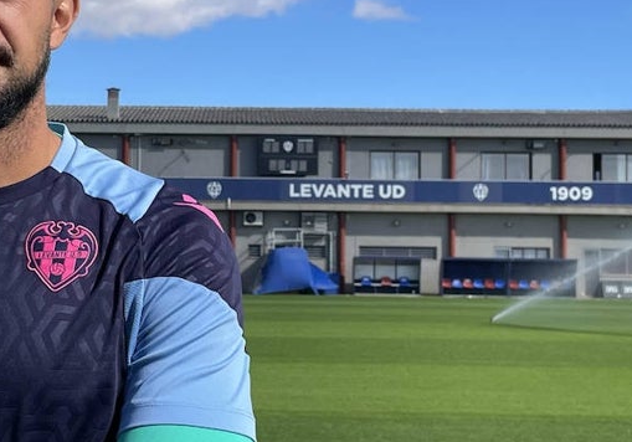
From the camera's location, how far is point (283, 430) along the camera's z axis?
10946mm

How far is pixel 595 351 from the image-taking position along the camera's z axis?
69.3 ft

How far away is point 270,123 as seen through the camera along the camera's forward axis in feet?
187

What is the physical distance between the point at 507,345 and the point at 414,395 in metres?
8.51

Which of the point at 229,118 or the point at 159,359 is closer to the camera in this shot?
the point at 159,359

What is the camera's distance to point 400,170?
57.9 metres

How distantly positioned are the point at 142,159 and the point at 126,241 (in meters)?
54.9

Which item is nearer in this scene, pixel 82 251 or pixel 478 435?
pixel 82 251

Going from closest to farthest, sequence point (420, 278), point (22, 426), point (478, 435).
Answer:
point (22, 426), point (478, 435), point (420, 278)

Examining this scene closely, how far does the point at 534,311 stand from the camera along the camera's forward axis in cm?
3754

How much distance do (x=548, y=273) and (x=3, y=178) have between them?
49.9 m

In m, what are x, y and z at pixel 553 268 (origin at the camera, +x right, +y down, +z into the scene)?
(9.03, 1.80, 51.52)

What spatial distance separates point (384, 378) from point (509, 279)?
36.2 meters

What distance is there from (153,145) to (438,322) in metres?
30.0

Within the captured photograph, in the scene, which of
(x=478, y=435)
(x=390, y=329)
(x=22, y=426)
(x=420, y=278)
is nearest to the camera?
(x=22, y=426)

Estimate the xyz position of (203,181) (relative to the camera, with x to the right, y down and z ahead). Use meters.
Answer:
(-4.85, -1.67, 56.20)

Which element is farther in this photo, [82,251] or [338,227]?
[338,227]

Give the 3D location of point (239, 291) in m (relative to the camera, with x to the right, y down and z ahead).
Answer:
(-0.14, 0.13, 2.41)

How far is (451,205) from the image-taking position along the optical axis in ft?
184

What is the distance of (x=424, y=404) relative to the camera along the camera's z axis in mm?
13178

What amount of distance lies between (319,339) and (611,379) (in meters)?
7.11

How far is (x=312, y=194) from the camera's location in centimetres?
5582

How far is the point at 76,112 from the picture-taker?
58658 mm
